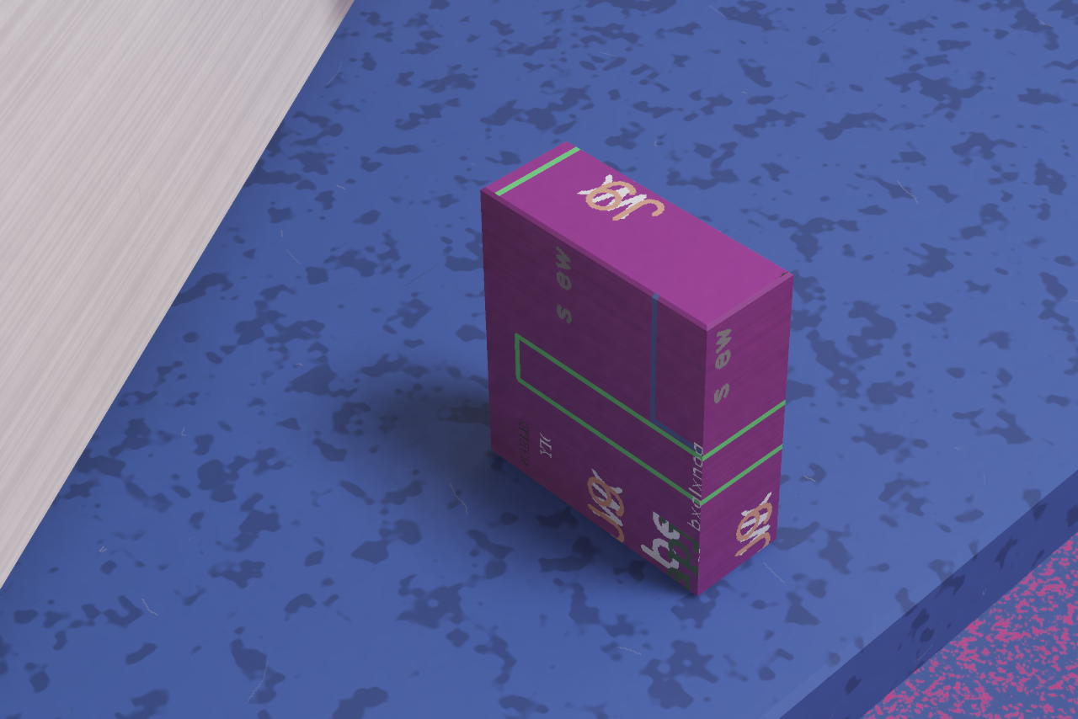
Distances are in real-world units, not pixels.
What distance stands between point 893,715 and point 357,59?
3.231 feet

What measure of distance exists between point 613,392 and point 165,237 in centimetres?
13.7

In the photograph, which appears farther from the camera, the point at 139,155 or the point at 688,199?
the point at 688,199

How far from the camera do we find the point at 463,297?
631 mm

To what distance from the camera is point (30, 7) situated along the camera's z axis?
358 mm

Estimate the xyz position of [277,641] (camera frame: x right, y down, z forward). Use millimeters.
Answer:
(-60, 64, 536)

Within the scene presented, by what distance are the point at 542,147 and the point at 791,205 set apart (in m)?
0.08

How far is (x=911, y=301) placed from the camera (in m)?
0.63

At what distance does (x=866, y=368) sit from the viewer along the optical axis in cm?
60.5

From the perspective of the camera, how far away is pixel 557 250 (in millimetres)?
520

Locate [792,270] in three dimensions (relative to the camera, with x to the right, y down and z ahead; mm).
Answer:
(69, -24, 637)

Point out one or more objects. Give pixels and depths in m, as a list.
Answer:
- box [636, 363]: 0.517 m

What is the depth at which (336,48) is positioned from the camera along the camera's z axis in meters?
0.72

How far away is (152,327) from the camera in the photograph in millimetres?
427

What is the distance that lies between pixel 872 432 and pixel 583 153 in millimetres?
109

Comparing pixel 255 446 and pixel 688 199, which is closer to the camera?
pixel 255 446

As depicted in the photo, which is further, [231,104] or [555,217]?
[555,217]

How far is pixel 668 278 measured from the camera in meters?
0.51
